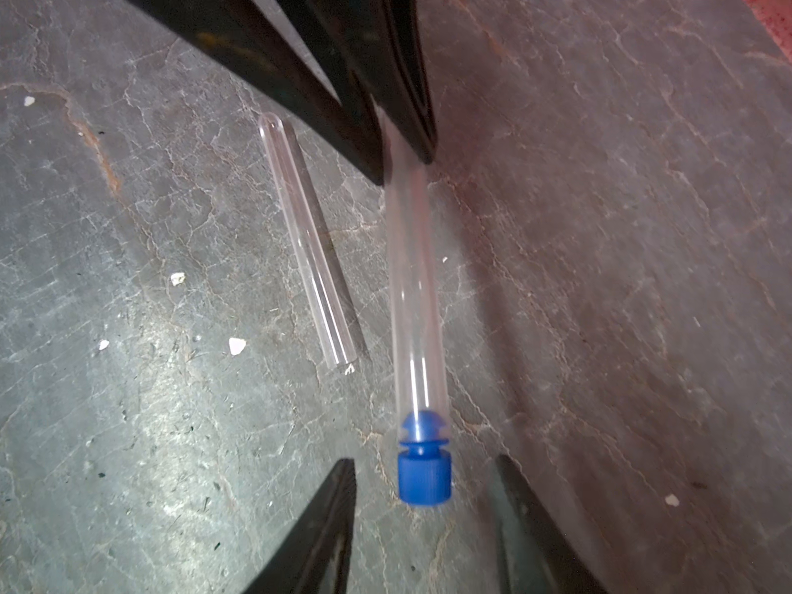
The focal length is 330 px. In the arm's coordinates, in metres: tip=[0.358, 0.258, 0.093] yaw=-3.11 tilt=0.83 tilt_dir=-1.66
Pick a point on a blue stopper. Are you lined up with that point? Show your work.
Blue stopper: at (422, 476)
Going straight down, the gripper lands at: (421, 483)
Error right in the image ~ 0.000 m
Error up in the image ~ 0.003 m
Image right, in the arm's axes = (cos(yaw), sin(yaw)) = (cos(-3.11), sin(-3.11)) = (-1.000, -0.032)
Image up, in the arm's axes = (-sin(yaw), cos(yaw)) = (0.032, -1.000)
Move = error right * image right + error up * image up = 0.000 * (-1.000, -0.032) + 0.003 * (0.032, -1.000) = (0.000, -0.003) m
Goal = tip + move = (0.358, 0.258) + (0.000, -0.003) = (0.358, 0.255) m
Length of the move = sqrt(0.000**2 + (-0.003)**2) = 0.003 m
Lined up (within 0.02 m)? 0.003 < 0.02, so yes
